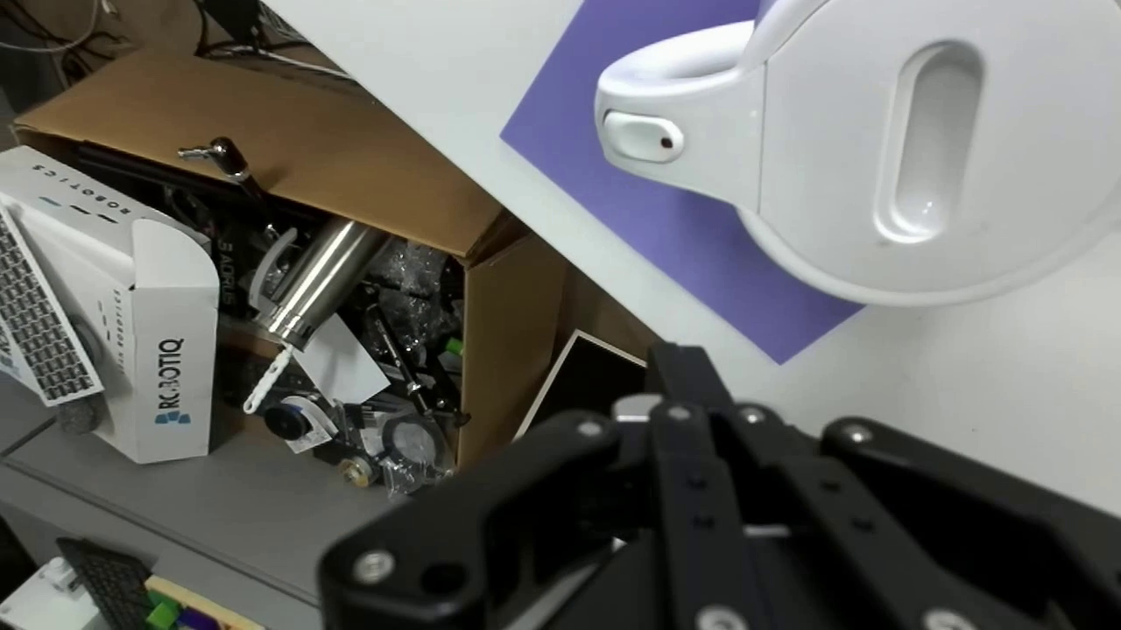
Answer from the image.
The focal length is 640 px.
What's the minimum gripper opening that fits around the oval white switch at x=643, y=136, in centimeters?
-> 1.6 centimeters
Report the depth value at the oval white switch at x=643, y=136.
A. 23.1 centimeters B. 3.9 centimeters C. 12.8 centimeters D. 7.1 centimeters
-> A. 23.1 centimeters
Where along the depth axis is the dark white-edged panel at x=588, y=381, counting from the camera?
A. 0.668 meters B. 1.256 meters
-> B. 1.256 meters
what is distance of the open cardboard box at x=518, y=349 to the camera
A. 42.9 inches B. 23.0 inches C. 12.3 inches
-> A. 42.9 inches
